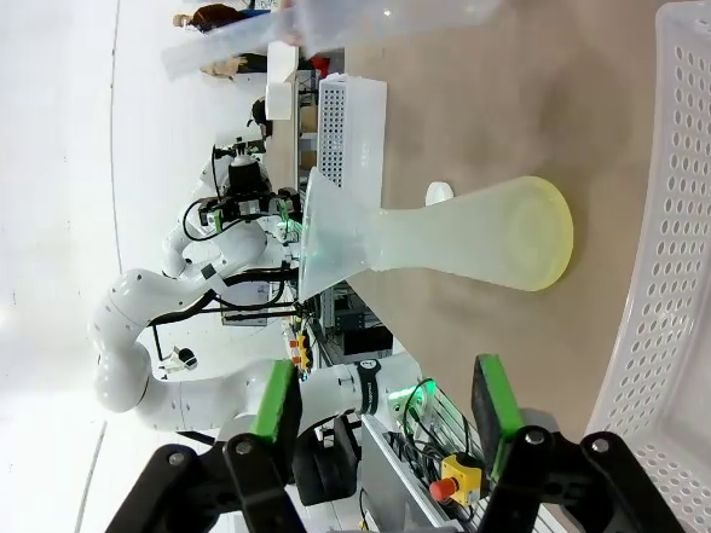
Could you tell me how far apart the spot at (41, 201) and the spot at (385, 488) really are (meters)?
4.464 m

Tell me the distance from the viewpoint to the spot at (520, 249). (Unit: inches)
13.1 in

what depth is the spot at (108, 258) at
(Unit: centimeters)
413.9 cm

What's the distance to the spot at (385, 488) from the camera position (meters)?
1.085 m

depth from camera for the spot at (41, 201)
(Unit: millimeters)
3711 mm

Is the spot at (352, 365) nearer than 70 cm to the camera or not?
no

